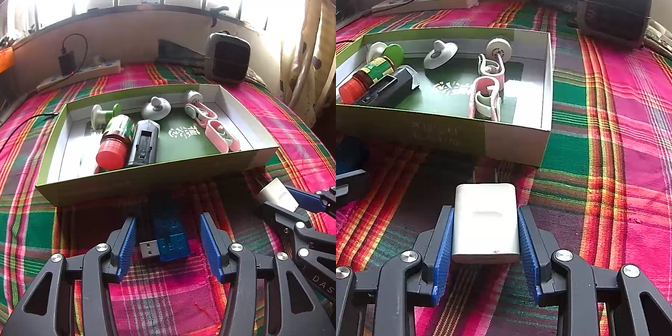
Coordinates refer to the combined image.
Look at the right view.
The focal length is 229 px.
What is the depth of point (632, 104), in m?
0.193
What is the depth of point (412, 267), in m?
0.073
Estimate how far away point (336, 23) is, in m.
0.469
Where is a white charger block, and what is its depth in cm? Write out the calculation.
Position in the image: (486, 222)
Opposite edges: (454, 224), (517, 223)
Apparent span = √((517 - 454)² + (224 - 223)²) = 63 px
True span ≈ 3.1 cm
Depth = focal length · true span / apparent span = 229 · 3.1 / 63 = 11.3 cm
